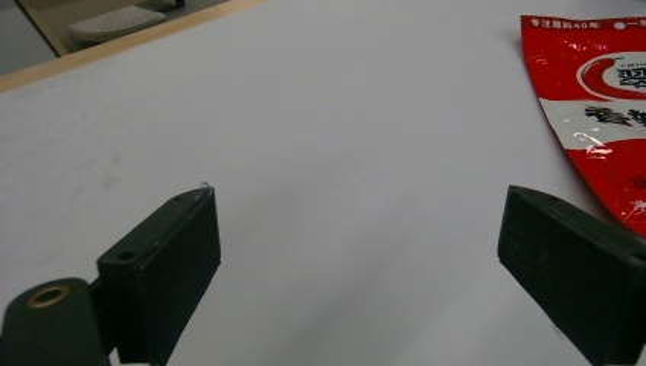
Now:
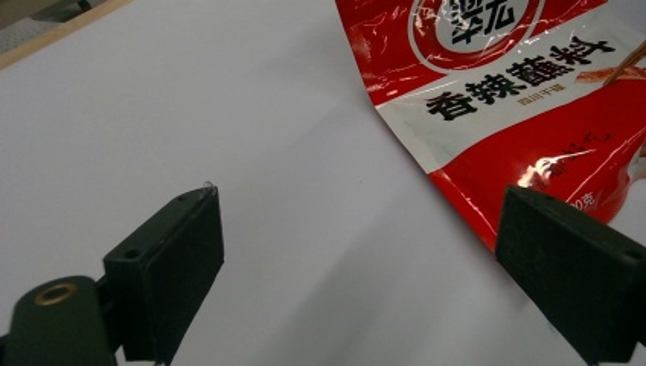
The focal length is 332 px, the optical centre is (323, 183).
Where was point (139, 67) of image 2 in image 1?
[285, 51]
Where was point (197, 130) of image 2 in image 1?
[342, 109]
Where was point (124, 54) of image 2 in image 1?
[270, 38]
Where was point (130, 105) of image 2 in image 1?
[279, 80]
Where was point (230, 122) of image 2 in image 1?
[372, 107]
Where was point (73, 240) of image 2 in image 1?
[238, 176]
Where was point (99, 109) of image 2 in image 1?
[252, 78]
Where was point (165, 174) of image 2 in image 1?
[316, 139]
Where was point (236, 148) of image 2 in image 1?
[380, 129]
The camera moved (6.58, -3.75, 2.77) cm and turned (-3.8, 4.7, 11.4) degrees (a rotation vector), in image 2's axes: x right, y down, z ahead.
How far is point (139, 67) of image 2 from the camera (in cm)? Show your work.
Same point in image 1: (285, 51)
Lens distortion: small
Corrected for the turn = (285, 51) rotated by (3.8, -4.7, -11.4) degrees = (227, 36)
Parallax in x = 227 - 139 = 88 px
Pixels from centre = 227 - 323 = -96 px
Depth = (focal length · move right - pixels from centre · move ahead) / parallax = (332 · 6.58 - (-96) · 2.77) / 88 = (2184.56 - (-265.92)) / 88 = 2450.48 / 88 = 27.8 cm
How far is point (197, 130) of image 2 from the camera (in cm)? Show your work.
Same point in image 1: (342, 109)
Lens distortion: small
Corrected for the turn = (342, 109) rotated by (3.8, -4.7, -11.4) degrees = (298, 86)
Parallax in x = 298 - 197 = 101 px
Pixels from centre = 298 - 323 = -25 px
Depth = (focal length · move right - pixels from centre · move ahead) / parallax = (332 · 6.58 - (-25) · 2.77) / 101 = (2184.56 - (-69.25)) / 101 = 2253.81 / 101 = 22.3 cm
